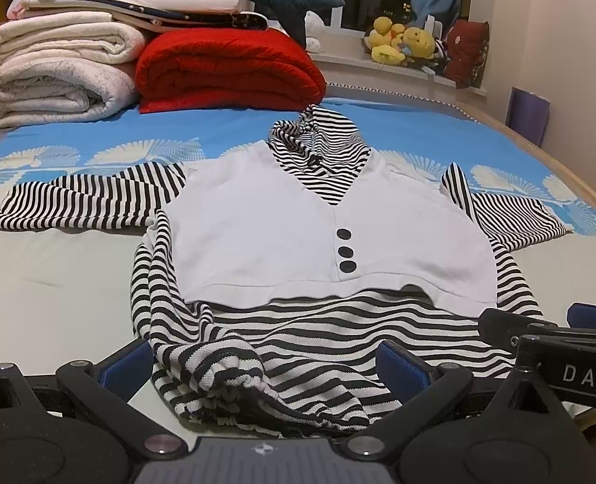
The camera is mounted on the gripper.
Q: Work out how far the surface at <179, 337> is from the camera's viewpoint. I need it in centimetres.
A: 25.9 cm
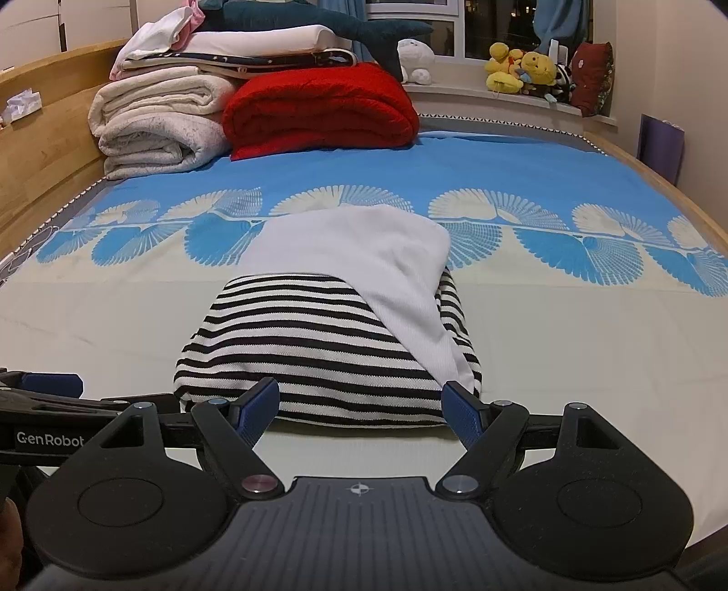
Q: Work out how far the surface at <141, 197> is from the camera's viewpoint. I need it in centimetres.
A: 79.5 cm
